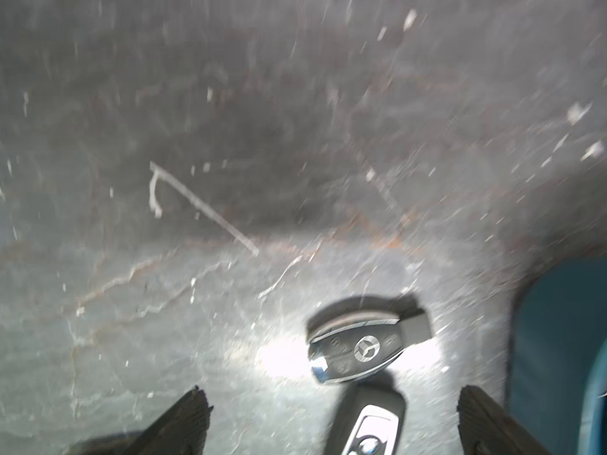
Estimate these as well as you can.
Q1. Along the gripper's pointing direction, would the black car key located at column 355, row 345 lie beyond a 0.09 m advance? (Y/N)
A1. N.

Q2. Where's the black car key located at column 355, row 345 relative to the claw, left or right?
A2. Right.

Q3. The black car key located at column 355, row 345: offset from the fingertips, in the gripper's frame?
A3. Right: 0.013 m, down: 0.032 m, forward: 0.059 m.

